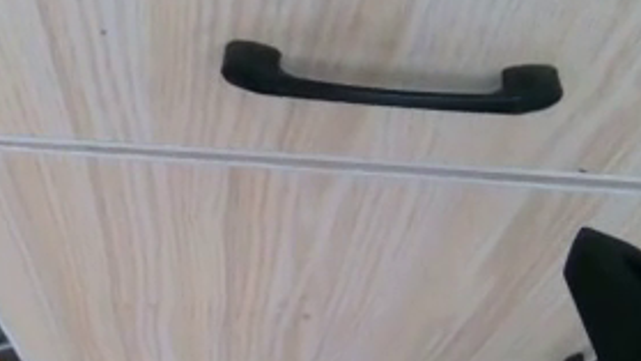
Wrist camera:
Any black handle in view? True or false?
=> true
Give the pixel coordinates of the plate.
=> no plate in this image
